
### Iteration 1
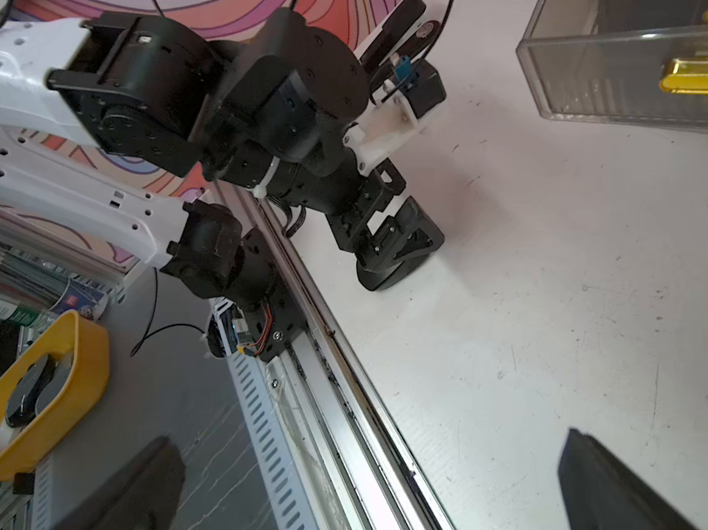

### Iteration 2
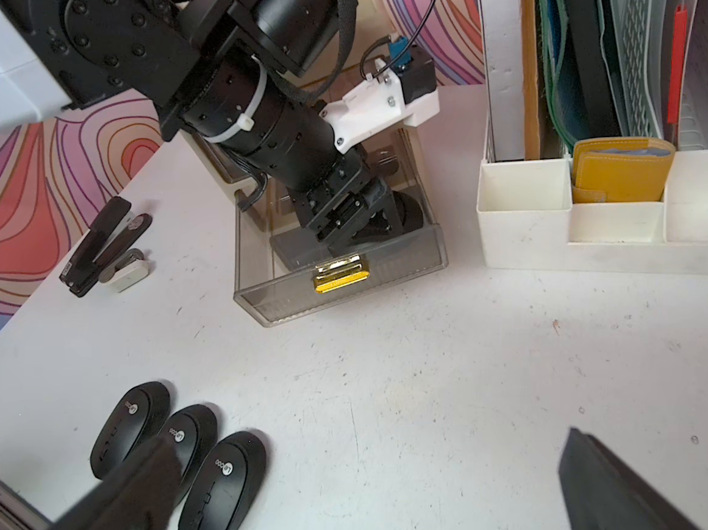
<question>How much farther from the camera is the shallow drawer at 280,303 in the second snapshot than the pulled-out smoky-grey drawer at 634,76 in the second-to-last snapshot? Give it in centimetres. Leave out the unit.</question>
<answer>18.4</answer>
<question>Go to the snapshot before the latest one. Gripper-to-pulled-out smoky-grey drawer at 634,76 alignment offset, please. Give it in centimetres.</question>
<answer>right: 13.0 and up: 5.8</answer>
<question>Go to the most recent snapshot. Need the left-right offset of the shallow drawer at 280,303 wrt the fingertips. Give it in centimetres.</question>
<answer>left: 9.4</answer>
